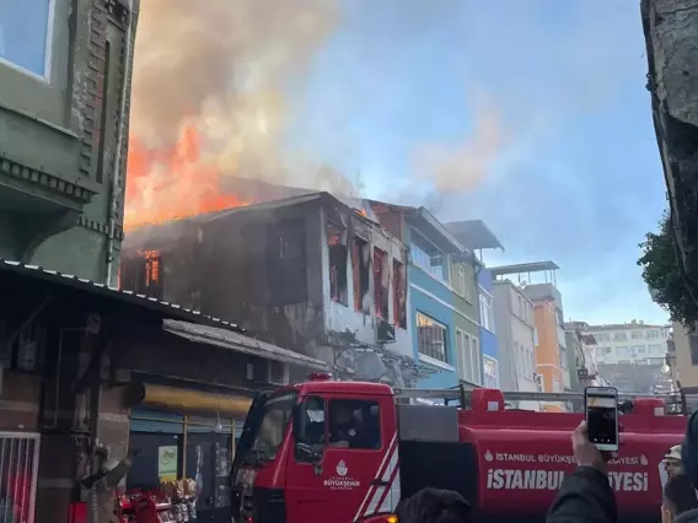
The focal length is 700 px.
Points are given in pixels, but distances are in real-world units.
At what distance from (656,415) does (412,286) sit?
1465 centimetres

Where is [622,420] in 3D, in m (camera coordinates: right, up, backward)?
(3.60, -2.10, -9.16)

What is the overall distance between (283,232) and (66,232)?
30.7 feet

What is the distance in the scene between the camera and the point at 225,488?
41.5ft

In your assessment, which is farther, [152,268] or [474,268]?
[474,268]

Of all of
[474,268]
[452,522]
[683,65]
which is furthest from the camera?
[474,268]

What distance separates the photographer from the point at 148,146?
1951 cm

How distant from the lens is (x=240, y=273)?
19.1 m

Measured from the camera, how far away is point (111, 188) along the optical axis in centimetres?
1090

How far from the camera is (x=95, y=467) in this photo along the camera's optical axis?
8822mm

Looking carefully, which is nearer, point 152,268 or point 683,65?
point 683,65

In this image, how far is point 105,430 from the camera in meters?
9.34

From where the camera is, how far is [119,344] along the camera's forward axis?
9.85 meters

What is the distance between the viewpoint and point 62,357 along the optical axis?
885 cm

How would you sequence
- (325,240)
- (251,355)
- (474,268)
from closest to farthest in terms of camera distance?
(251,355) < (325,240) < (474,268)

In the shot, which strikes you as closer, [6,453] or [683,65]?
[683,65]

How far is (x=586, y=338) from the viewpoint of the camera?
62788 millimetres

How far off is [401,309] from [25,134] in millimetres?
15321

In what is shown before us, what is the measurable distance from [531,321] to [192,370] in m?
32.5

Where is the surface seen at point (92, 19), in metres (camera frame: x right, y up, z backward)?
(-3.77, 3.57, -10.23)

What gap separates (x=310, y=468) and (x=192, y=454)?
15.6 feet

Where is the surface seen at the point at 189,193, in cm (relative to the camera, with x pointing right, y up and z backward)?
(-489, 210, -2137)

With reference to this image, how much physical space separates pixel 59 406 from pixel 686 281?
724 centimetres
